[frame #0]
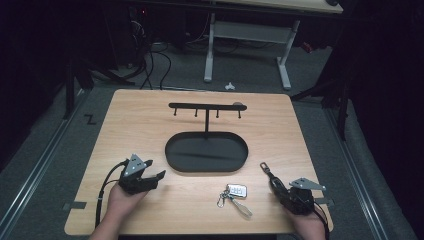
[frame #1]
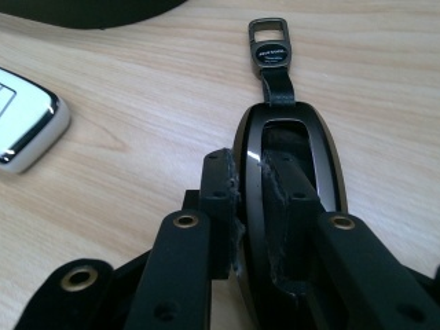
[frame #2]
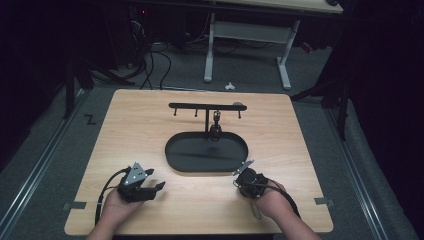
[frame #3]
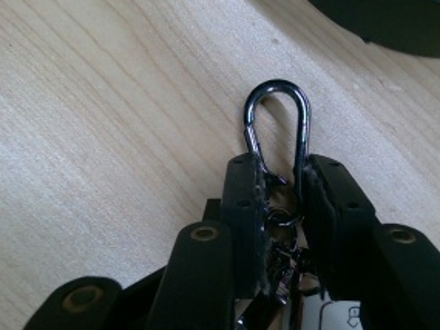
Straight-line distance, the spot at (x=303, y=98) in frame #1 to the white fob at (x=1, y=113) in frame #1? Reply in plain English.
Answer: The Euclidean distance from the spot at (x=303, y=98) in frame #1 to the white fob at (x=1, y=113) in frame #1 measures 13.9 centimeters.
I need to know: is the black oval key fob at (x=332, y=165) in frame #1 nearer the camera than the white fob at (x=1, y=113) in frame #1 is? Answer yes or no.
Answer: Yes
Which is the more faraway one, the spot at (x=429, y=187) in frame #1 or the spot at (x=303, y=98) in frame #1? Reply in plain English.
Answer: As for the spot at (x=429, y=187) in frame #1 and the spot at (x=303, y=98) in frame #1, the farther away is the spot at (x=303, y=98) in frame #1.
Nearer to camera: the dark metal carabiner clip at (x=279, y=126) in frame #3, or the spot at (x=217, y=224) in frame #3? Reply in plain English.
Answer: Depth-wise, of the dark metal carabiner clip at (x=279, y=126) in frame #3 and the spot at (x=217, y=224) in frame #3, the nearer is the spot at (x=217, y=224) in frame #3.
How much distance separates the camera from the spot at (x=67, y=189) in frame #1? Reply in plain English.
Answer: Looking through the camera, the spot at (x=67, y=189) in frame #1 is about 13.0 centimeters away.
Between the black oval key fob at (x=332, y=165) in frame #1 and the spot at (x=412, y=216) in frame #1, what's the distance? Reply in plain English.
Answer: The real-world distance between the black oval key fob at (x=332, y=165) in frame #1 and the spot at (x=412, y=216) in frame #1 is approximately 4.5 centimeters.
